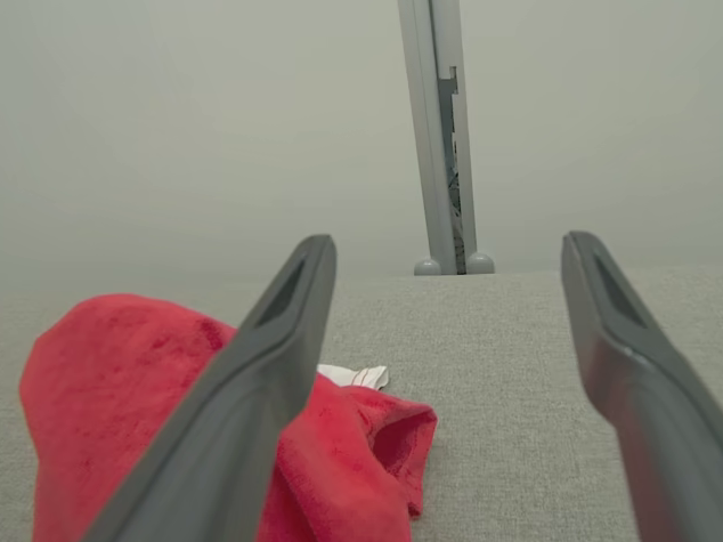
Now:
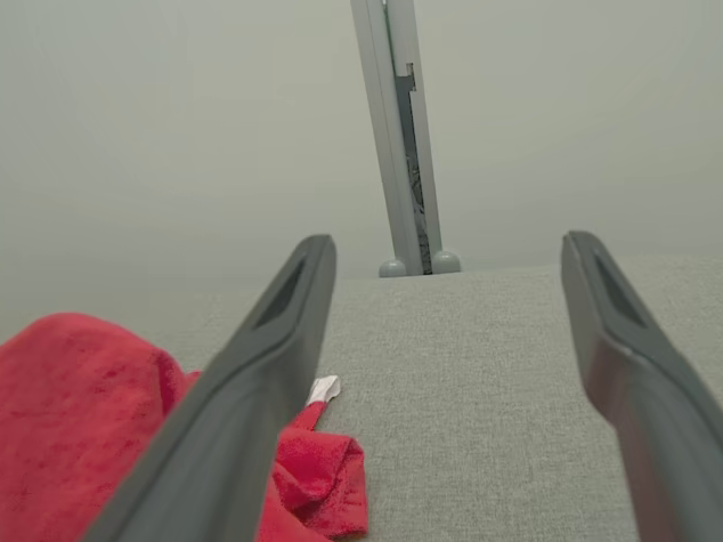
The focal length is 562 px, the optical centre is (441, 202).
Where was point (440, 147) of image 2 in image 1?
[479, 151]
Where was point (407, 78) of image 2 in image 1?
[450, 80]
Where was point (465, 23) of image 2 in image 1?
[509, 29]
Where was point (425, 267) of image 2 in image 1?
[459, 268]
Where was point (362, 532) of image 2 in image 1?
[418, 514]
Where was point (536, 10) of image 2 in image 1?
[580, 18]
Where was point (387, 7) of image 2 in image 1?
[432, 11]
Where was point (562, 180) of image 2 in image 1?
[600, 187]
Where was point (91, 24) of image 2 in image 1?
[148, 21]
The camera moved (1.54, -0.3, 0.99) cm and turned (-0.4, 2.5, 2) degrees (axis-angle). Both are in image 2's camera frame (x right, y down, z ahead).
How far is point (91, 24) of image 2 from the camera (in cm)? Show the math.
Match in image 1: (148, 21)
Lens distortion: small
Corrected for the turn = (148, 21) rotated by (0.4, -2.5, -2) degrees = (109, 23)
Shift in x = 109 - 91 = 18 px
Pixels from centre = 109 - 441 = -332 px
Depth = (focal length * move right - pixels from centre * move ahead) / shift = (562 * 1.54 - (-332) * 0.99) / 18 = (865.48 - (-328.68)) / 18 = 1194.16 / 18 = 66.3 cm
